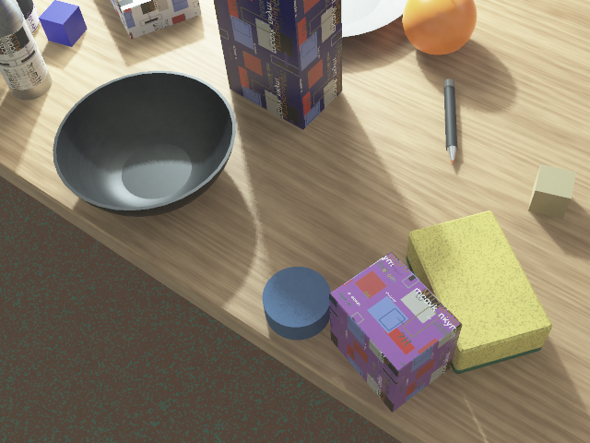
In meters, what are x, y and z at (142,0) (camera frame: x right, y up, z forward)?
(-0.162, 0.234, 0.775)

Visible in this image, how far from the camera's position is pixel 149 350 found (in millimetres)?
1392

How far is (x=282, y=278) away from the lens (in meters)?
0.59

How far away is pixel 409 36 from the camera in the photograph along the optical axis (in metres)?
0.73

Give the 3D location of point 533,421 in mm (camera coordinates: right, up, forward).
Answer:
(175, -147, 537)

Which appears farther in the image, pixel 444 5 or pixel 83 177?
pixel 444 5

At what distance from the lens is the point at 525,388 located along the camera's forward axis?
1.809 feet

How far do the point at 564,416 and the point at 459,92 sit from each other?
1.091 feet

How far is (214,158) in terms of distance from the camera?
2.218 ft

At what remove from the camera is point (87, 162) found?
0.68 metres

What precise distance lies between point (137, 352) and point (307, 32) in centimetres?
92.3

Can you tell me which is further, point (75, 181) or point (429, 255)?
point (75, 181)

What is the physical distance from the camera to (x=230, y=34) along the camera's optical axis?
0.68 m

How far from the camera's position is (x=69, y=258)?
4.990 feet

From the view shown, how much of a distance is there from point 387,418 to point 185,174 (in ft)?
0.95

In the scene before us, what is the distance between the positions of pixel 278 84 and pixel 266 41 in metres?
0.05

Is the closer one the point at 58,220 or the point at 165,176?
the point at 165,176
